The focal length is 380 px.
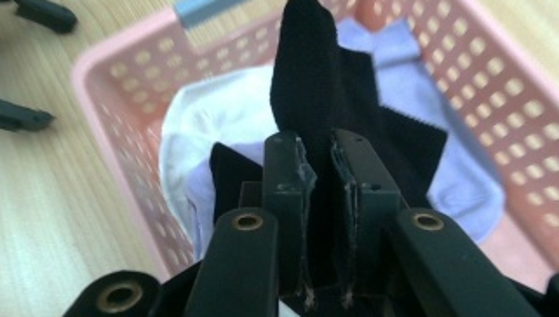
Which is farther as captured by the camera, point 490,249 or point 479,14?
point 490,249

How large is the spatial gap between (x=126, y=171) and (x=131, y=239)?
0.09 meters

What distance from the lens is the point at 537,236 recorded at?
24.0 centimetres

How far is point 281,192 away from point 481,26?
0.18 m

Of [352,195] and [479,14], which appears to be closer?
[352,195]

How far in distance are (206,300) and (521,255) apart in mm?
251

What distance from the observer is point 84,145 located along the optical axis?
0.27 m

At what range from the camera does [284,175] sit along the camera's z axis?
0.08m

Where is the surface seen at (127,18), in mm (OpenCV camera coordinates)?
(-122, -113, 298)

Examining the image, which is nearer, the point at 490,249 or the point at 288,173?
the point at 288,173

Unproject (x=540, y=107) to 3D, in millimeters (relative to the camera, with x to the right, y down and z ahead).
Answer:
(135, -27, 193)

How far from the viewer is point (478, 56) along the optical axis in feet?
0.70

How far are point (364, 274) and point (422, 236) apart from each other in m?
0.02

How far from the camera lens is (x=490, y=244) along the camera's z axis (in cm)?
24.3

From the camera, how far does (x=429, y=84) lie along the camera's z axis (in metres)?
0.26

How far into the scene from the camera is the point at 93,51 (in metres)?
0.20

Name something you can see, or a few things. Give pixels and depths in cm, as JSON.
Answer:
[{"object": "pink basket", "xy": [521, 87], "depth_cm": 19.8}, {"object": "black sock", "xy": [312, 79], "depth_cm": 12.6}]

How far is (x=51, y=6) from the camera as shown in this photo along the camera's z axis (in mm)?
274
